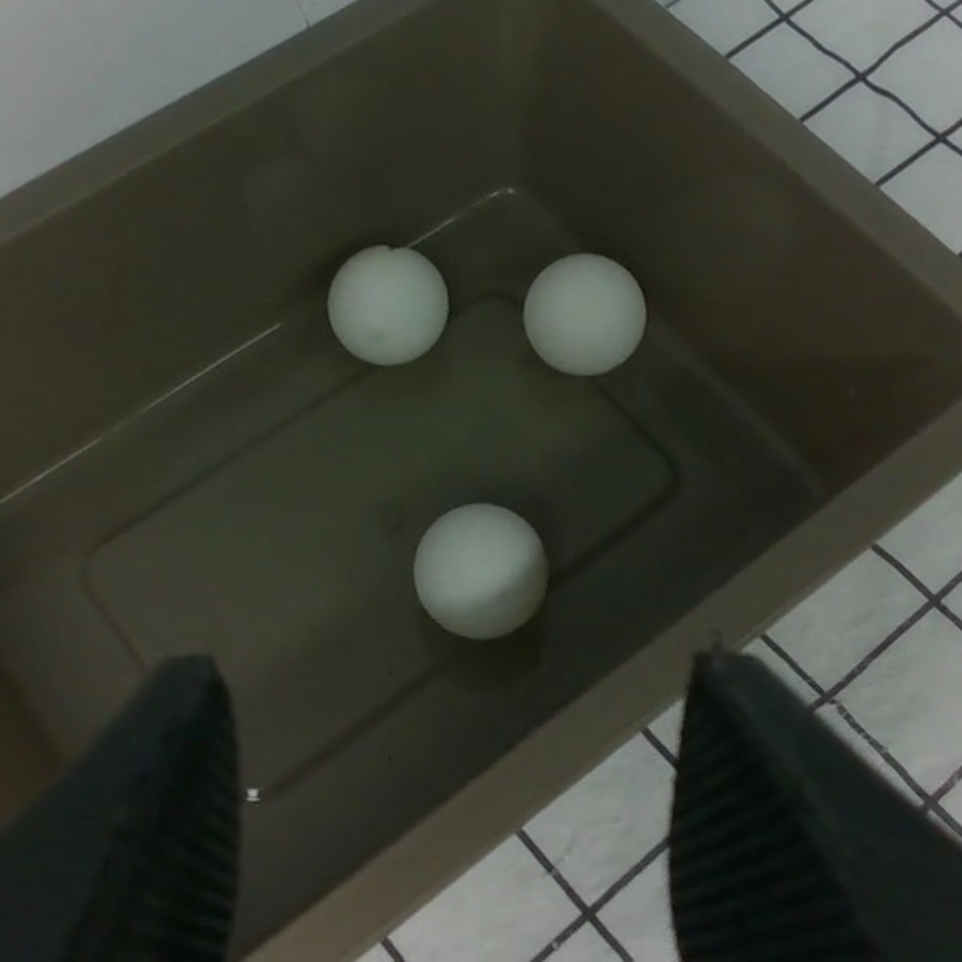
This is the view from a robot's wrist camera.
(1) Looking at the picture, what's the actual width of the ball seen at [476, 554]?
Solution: About 0.039 meters.
